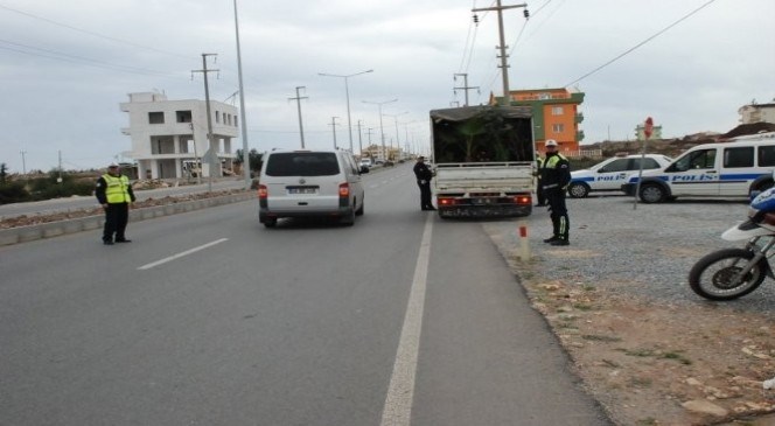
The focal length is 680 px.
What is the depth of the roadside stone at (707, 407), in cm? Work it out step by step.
Edge pixels: (681, 403), (727, 411)
Actual size ≈ 28.2 cm
Apparent size = √((727 - 681)² + (411 - 403)²) = 47 px
Depth = focal length × actual size / apparent size = 680 × 28.2 / 47 = 408.0 cm
